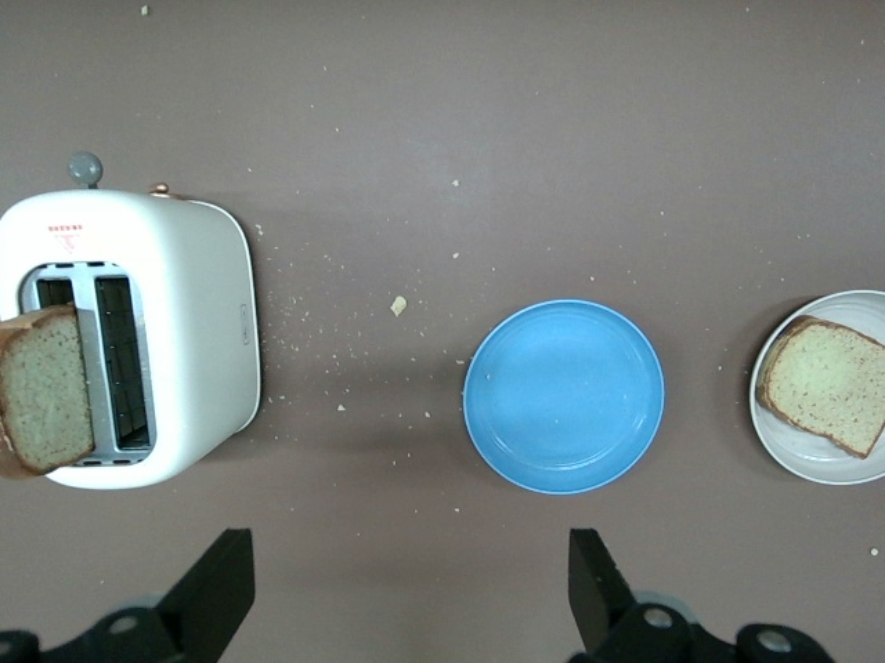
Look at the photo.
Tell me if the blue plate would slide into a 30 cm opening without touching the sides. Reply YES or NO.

YES

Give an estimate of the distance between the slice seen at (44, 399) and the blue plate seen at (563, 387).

approx 43.0 cm

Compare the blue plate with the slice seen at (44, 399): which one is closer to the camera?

The slice is closer.

